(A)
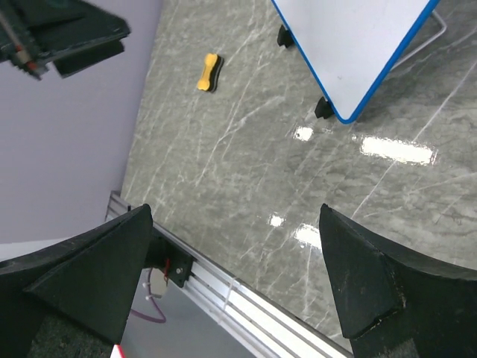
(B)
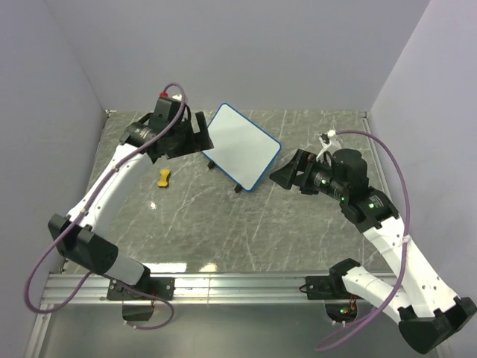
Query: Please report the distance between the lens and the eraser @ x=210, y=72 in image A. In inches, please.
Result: The depth at the eraser @ x=210, y=72 in image A is 22.6 in.
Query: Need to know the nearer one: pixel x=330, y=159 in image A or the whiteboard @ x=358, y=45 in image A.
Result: Of pixel x=330, y=159 in image A and the whiteboard @ x=358, y=45 in image A, the camera is closer to the whiteboard @ x=358, y=45 in image A.
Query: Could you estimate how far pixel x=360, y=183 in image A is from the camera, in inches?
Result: Pixel x=360, y=183 in image A lies at roughly 14.9 in from the camera.
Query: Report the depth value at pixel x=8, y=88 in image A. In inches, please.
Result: Relative to the camera, pixel x=8, y=88 in image A sits at a depth of 24.3 in.
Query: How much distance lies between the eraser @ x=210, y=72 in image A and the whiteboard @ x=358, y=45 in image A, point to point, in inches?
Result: The segment joining the eraser @ x=210, y=72 in image A and the whiteboard @ x=358, y=45 in image A has a length of 12.7 in.
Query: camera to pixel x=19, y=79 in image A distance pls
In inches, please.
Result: The distance between the lens and pixel x=19, y=79 in image A is 24.7 in.
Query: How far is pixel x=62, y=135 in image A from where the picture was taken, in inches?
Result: The distance from the camera to pixel x=62, y=135 in image A is 28.1 in.
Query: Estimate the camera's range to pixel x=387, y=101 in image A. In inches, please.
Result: Pixel x=387, y=101 in image A appears at a camera distance of 14.4 in.
